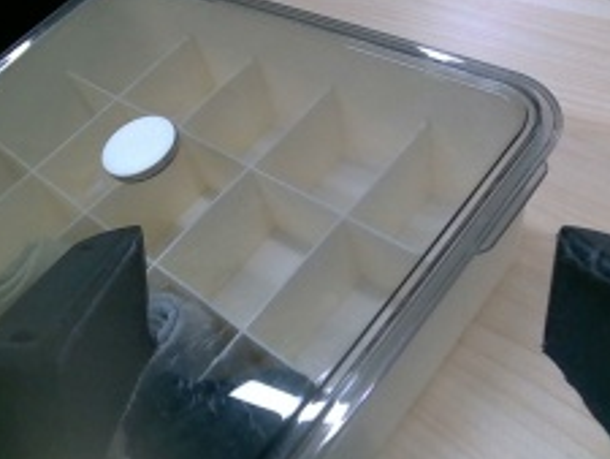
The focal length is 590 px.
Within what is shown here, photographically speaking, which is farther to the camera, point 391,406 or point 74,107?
point 74,107

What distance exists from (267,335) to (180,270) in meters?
0.057

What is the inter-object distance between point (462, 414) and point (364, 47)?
0.531ft

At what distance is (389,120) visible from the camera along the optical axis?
28.4 centimetres

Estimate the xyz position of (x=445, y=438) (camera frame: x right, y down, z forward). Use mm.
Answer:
(55, 82, 232)

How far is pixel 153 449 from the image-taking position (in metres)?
0.179

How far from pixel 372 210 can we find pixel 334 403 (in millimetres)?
111

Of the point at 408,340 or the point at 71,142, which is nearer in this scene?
the point at 408,340

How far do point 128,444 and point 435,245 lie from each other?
11.5 centimetres

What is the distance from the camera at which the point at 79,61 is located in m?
0.366

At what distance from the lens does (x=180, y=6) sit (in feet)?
1.132

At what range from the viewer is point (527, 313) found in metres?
0.254

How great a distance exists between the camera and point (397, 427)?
23.8 cm

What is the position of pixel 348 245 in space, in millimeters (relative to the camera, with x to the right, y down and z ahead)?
(19, 7, 256)

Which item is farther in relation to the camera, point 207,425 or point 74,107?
point 74,107

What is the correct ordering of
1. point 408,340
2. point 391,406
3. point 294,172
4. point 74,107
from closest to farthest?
point 408,340 < point 391,406 < point 294,172 < point 74,107

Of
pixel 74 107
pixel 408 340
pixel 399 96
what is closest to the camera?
pixel 408 340

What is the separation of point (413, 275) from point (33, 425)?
133 mm

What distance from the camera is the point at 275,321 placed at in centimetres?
23.7

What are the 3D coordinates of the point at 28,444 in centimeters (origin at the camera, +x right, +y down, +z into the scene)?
(-3.2, 2.5, 6.7)

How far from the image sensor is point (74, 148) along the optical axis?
0.329m

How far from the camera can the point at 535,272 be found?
265 mm
